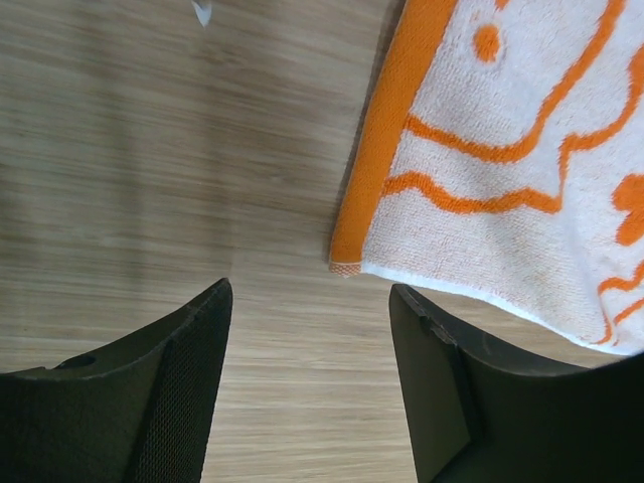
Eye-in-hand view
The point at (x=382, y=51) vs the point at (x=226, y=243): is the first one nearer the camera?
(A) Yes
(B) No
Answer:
A
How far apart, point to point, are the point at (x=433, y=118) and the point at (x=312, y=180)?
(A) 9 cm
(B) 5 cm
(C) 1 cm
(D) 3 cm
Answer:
B
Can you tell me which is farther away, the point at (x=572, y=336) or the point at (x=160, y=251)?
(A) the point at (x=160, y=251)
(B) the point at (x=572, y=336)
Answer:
B
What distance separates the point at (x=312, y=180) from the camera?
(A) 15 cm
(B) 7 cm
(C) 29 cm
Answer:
A
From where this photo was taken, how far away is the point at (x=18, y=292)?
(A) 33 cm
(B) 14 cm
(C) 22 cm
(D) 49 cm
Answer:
B
